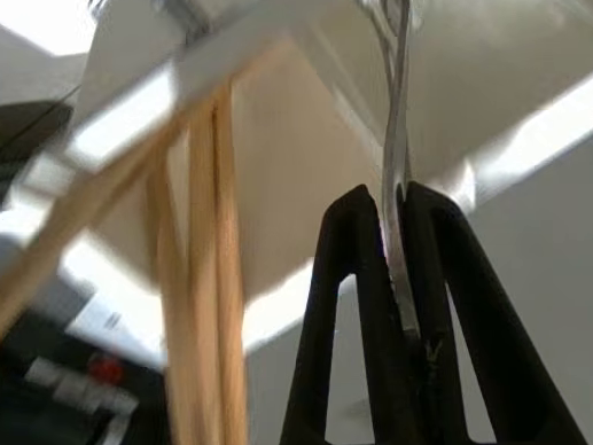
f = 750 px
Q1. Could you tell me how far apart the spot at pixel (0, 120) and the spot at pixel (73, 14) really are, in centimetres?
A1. 13.5 centimetres

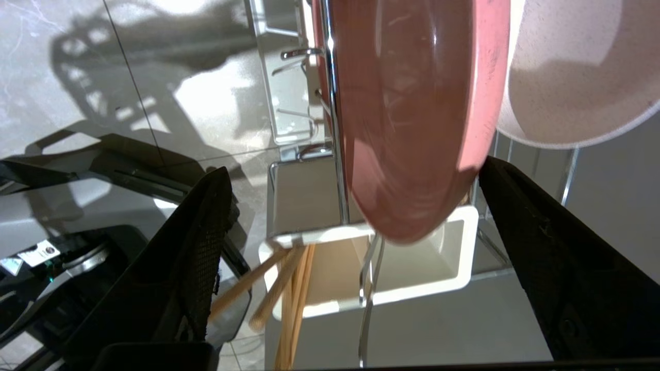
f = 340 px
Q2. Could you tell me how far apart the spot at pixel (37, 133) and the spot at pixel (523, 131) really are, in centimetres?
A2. 88.5 centimetres

